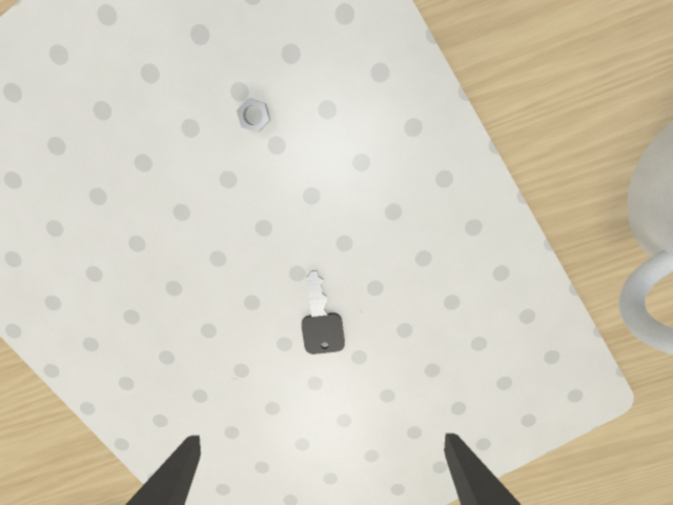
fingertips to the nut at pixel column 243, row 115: 35 millimetres to the left / 93 millimetres up / 101 millimetres forward
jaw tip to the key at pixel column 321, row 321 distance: 106 millimetres
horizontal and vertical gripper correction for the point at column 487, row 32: 72 millimetres to the right / 128 millimetres up
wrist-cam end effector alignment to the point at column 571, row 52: 110 millimetres to the right / 120 millimetres up
